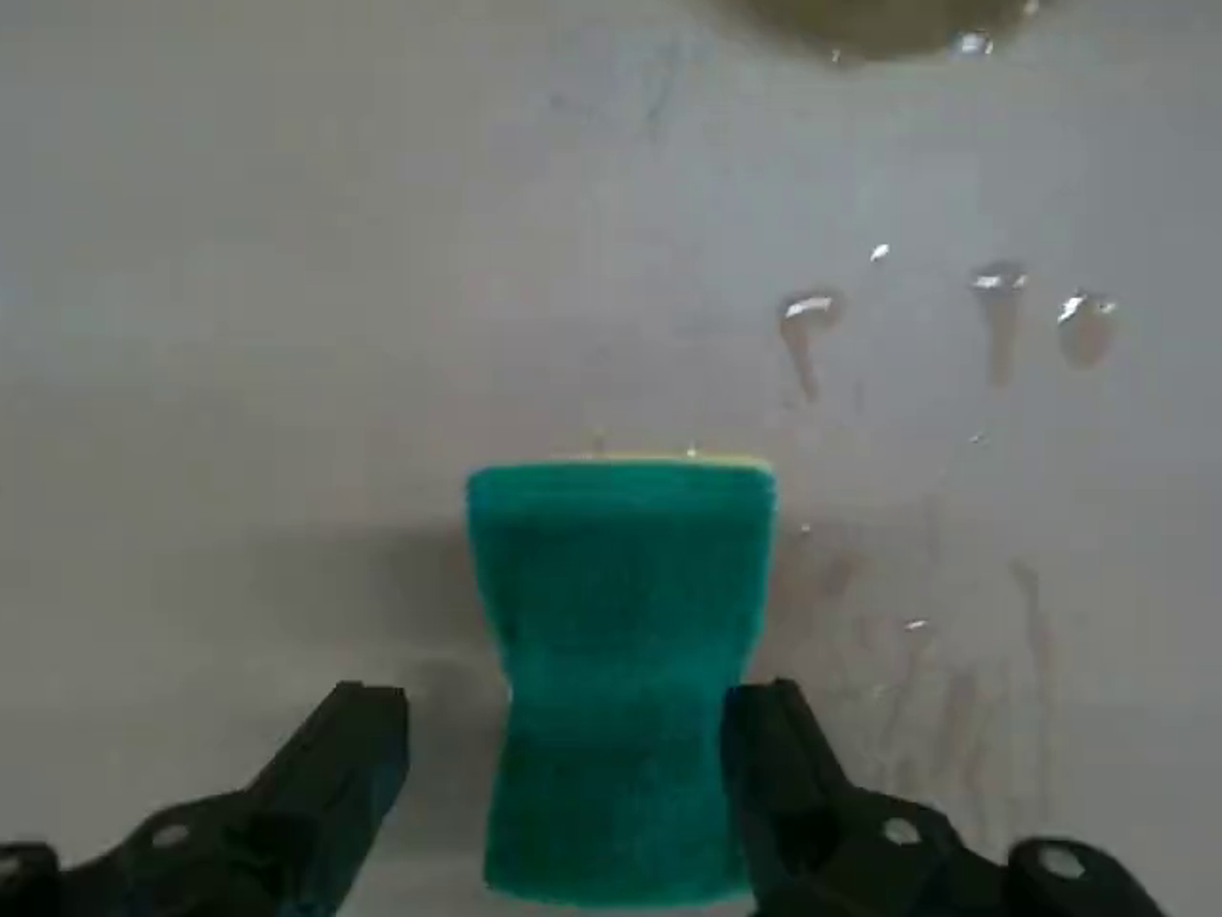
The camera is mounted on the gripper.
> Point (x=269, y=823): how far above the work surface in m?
about 0.105 m
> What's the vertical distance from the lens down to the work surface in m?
about 0.189 m
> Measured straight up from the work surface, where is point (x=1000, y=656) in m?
about 0.000 m
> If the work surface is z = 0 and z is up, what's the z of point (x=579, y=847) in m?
about 0.039 m
